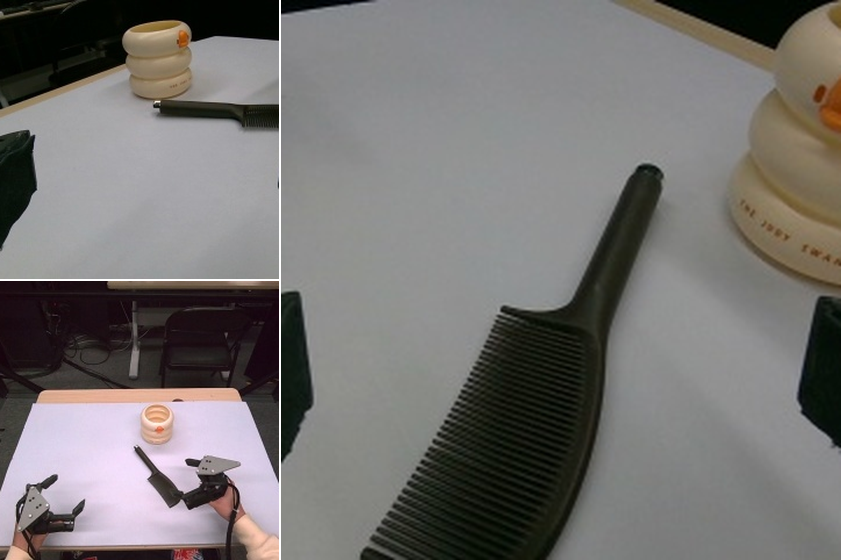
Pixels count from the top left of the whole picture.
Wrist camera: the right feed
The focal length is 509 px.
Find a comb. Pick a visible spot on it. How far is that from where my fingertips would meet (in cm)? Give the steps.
Where the fingertips would meet: at (550, 309), depth: about 11.2 cm
Comb: at (531, 430), depth: about 17.2 cm
Ahead = object depth - fingertip depth = 17.2 - 11.2 = 6.0 cm
Right of the fingertips: about -0.2 cm
Down from the fingertips: about 4.5 cm
Straight-line distance = sqrt(ahead^2 + right^2 + down^2) = sqrt(6.0^2 + (-0.2)^2 + 4.5^2) = 7.5 cm
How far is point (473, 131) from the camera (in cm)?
32.9
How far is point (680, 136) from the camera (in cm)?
33.0
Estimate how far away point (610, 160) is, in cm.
30.9
